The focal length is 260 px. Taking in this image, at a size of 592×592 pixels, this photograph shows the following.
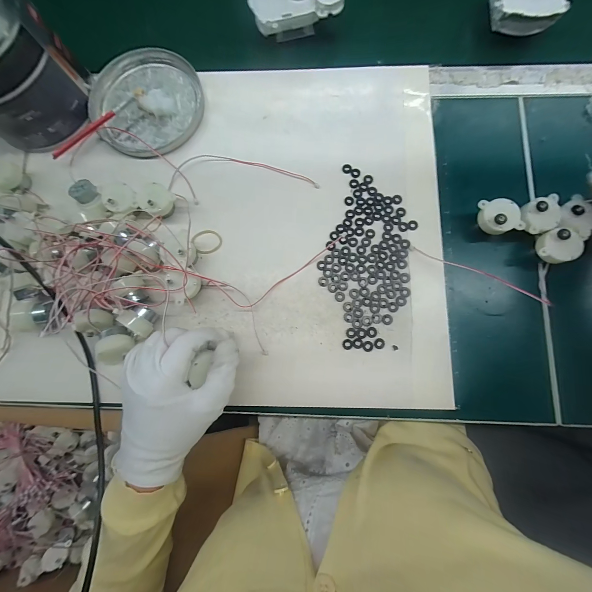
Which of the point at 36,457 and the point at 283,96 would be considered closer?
the point at 283,96

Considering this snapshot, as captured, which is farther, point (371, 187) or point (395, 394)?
point (371, 187)

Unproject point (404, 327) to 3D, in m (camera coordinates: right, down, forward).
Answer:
(0.109, 0.031, 0.262)

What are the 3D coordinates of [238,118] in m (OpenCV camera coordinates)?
(-0.066, -0.206, 0.303)

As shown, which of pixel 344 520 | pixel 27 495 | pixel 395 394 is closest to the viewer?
pixel 344 520

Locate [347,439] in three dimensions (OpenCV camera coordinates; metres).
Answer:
(0.057, 0.157, 0.286)

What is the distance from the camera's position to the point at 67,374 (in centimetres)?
35.7

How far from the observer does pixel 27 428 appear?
430 mm

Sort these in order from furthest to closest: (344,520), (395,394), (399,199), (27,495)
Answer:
(27,495) → (399,199) → (395,394) → (344,520)

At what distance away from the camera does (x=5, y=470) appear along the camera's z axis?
0.418 meters

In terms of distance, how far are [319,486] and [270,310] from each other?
16.3 cm

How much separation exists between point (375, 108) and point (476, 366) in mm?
300

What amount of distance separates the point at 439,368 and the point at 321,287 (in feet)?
0.465

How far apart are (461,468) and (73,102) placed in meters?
0.616

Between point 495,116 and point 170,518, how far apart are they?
1.795 feet

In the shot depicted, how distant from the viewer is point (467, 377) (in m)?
0.256

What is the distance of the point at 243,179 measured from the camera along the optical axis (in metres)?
0.298

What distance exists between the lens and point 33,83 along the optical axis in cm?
26.0

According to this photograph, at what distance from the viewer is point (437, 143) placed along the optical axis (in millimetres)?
291

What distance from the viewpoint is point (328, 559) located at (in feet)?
0.558

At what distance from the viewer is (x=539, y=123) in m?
0.287

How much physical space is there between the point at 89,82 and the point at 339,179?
1.028ft
